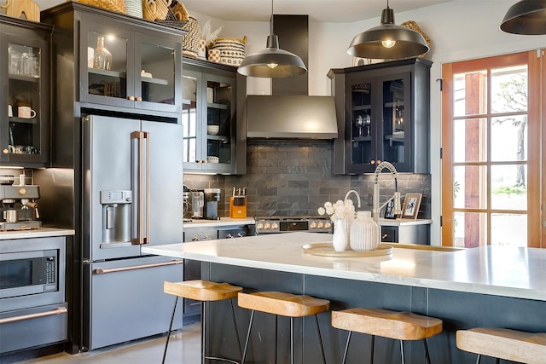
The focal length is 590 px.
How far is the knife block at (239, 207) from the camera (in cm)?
600.8
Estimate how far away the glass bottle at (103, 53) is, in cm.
453.9
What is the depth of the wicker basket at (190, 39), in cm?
554.7
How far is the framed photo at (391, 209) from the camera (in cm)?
582.4
